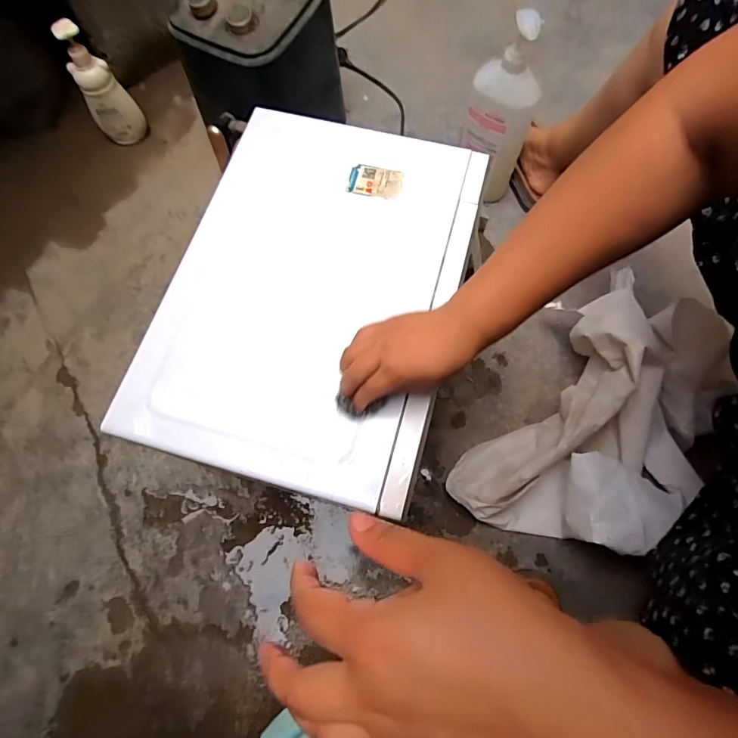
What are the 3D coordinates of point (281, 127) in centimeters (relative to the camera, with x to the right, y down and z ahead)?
(-11.3, -31.4, 56.7)

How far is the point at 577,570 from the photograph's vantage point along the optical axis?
642 millimetres

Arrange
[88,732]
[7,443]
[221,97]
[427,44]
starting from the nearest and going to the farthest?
1. [88,732]
2. [7,443]
3. [221,97]
4. [427,44]

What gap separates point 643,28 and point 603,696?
1299 mm

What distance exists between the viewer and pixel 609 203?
296 millimetres

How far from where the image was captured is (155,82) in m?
0.953

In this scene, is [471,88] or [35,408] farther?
[471,88]

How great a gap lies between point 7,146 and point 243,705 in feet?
3.666

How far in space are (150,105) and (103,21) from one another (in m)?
0.150

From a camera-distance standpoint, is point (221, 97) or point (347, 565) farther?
point (221, 97)

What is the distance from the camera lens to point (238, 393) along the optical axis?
452 mm

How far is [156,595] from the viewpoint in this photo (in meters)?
0.634

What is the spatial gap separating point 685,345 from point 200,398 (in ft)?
2.048

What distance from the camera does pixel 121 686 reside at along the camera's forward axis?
1.969 ft

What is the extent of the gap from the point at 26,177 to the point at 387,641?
1188 millimetres

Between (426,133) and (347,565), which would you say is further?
(426,133)

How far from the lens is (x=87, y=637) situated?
24.31 inches

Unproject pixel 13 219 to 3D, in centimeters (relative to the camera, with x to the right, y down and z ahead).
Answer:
(-77.0, -32.3, 94.6)

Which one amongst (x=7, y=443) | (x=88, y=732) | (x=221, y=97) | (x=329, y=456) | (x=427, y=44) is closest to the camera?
(x=329, y=456)

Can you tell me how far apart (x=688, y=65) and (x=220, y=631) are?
771 millimetres

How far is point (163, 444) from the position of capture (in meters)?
0.432

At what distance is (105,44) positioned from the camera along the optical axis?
879 millimetres

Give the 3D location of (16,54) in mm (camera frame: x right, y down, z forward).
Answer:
(-656, -585, 812)
